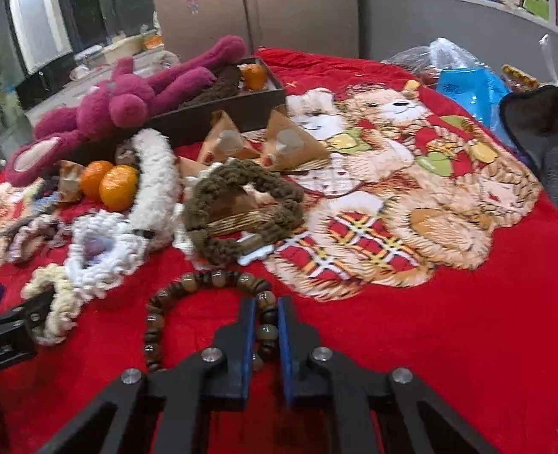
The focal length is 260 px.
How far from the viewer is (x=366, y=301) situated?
0.124 meters

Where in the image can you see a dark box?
[231,109]

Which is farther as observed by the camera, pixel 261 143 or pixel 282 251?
pixel 261 143

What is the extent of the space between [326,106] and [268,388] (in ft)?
0.945

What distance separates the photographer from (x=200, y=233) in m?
0.126

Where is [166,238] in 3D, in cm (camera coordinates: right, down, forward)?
(-7.2, 0.7, 15.7)

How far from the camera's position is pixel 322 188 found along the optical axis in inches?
7.34

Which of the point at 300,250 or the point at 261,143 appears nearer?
the point at 300,250

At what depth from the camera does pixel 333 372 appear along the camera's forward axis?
0.068m

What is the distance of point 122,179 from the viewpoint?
181 millimetres

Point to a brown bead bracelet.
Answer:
[196,283]

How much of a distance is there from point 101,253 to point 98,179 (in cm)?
8.0

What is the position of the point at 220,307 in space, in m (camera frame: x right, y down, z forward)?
(-0.031, 0.042, 0.130)

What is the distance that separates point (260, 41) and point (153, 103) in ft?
3.275

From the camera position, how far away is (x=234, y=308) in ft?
0.423

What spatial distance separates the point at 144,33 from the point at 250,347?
203.9 cm

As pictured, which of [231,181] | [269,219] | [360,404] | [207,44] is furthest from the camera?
[207,44]

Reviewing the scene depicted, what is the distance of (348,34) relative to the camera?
0.950m

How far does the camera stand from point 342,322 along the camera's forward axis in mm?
118
